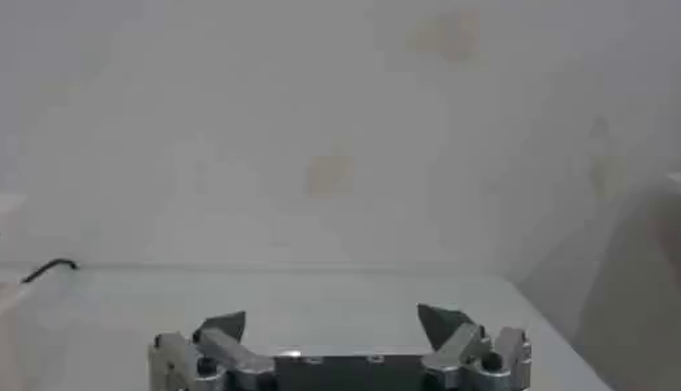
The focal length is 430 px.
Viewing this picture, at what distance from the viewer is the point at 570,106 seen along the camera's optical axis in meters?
0.568

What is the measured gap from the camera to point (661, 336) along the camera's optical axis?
0.677m

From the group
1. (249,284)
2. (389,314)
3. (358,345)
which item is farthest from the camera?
(249,284)

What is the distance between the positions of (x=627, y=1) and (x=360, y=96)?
0.334m

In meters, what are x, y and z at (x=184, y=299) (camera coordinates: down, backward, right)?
(0.131, -0.520, -0.197)

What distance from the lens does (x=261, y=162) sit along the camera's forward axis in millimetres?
566

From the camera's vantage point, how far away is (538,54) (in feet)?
1.796

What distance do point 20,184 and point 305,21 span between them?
17.47 inches

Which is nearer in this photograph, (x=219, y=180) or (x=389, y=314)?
(x=389, y=314)

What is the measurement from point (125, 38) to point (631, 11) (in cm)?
61.4

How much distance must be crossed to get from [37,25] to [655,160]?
0.817m

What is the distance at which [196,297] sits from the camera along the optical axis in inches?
20.69

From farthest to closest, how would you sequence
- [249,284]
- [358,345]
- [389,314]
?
[249,284]
[389,314]
[358,345]

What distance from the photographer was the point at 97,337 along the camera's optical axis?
17.04 inches

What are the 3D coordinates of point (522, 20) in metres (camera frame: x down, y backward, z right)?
(-0.210, -0.535, 0.218)

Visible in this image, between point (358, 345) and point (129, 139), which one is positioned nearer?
point (358, 345)

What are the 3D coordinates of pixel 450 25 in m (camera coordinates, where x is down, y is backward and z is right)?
(-0.204, -0.531, 0.132)

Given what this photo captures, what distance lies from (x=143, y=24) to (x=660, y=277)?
0.794m

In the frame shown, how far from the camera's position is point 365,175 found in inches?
22.78

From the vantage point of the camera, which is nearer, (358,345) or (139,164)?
(358,345)

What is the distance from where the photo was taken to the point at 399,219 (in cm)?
59.9

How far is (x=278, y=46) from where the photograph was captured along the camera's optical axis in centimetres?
52.7

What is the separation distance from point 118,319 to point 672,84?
738mm
